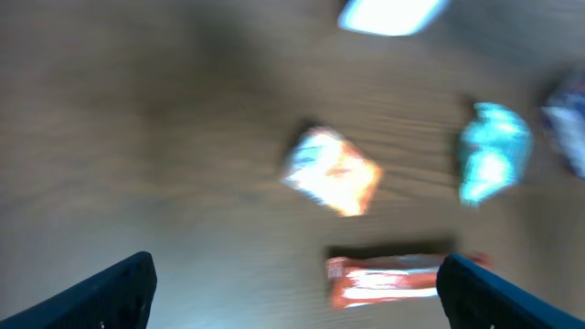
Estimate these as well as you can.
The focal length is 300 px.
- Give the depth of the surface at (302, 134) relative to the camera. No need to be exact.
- ~29 centimeters.
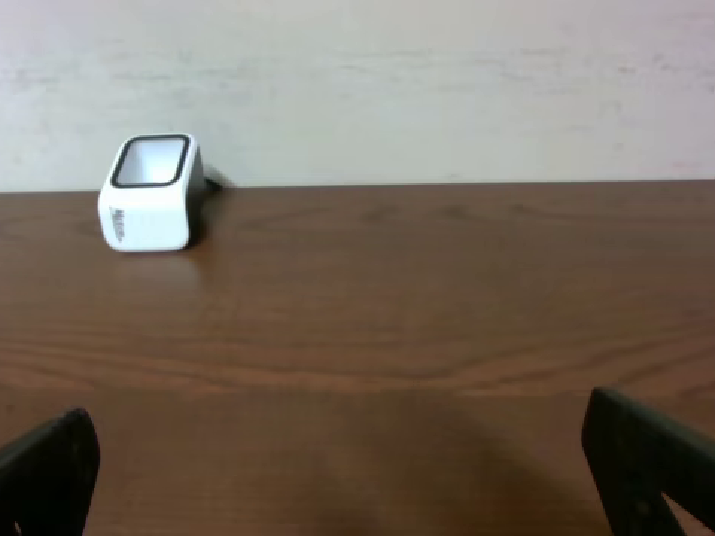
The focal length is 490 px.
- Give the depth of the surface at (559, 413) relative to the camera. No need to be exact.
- ~31 centimeters.
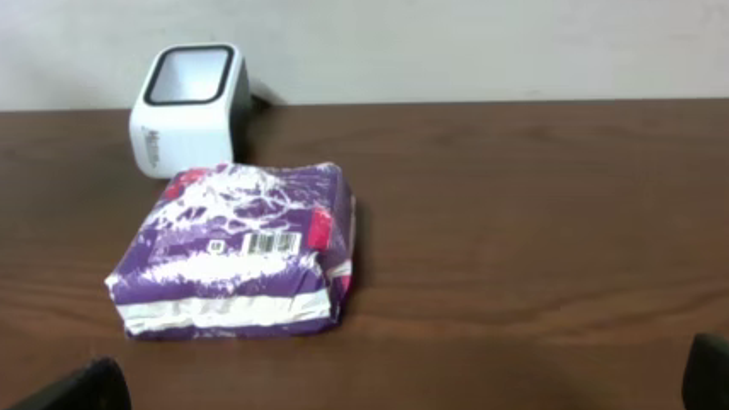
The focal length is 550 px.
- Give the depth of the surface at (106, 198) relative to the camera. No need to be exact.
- ~49 centimeters.
